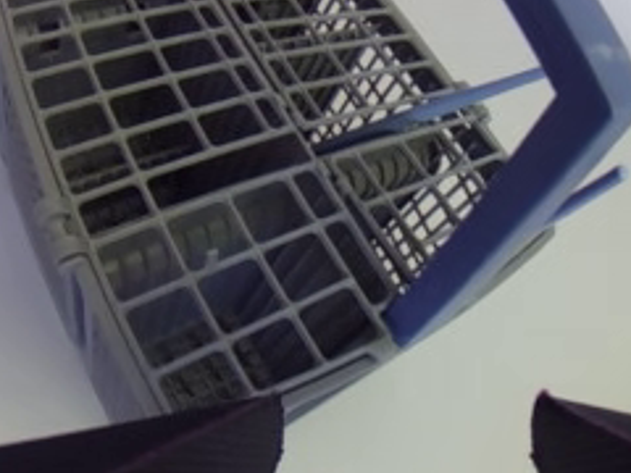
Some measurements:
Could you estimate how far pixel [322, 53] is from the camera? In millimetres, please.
200
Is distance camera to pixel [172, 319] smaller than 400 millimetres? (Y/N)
Y
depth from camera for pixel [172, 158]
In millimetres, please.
160
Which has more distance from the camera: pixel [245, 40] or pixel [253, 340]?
pixel [245, 40]
